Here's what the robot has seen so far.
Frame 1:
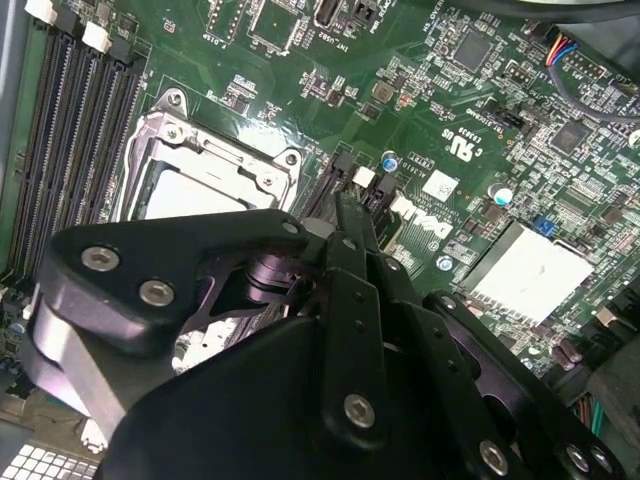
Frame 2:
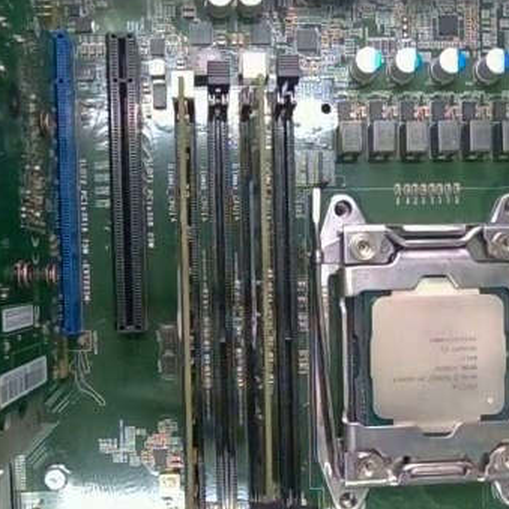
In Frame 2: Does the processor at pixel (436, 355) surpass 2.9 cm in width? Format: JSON {"answer": true}
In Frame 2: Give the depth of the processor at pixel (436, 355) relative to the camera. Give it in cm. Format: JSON {"answer_cm": 18.7}
